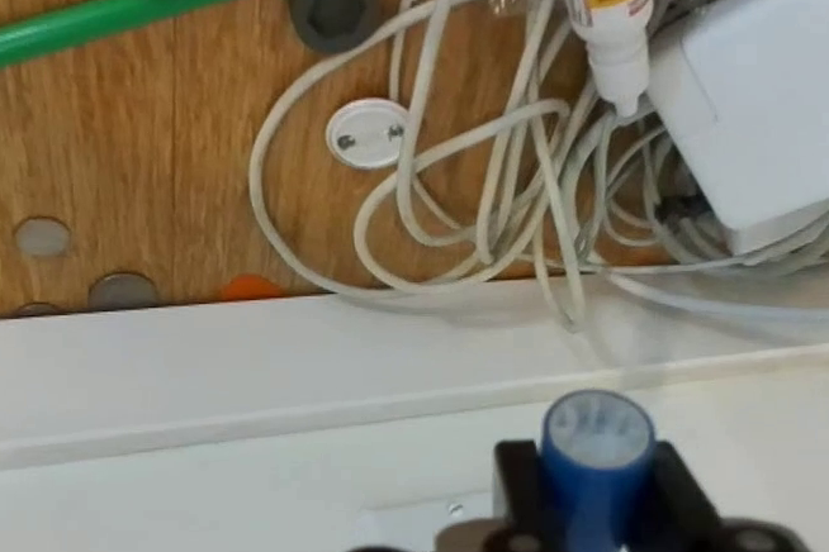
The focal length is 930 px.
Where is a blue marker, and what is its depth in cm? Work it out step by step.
Location: (595, 428)
Edges: (546, 479), (633, 508)
Size in the image = sqrt((633 - 546)^2 + (508 - 479)^2) = 92 px
Actual size: about 1.6 cm
Distance = focal length * actual size / size in the image = 930 * 1.6 / 92 = 16.2 cm
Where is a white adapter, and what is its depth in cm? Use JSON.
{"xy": [781, 90], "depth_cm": 30.6}
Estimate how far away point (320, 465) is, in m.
0.353
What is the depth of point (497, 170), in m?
0.336
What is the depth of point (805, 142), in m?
0.316
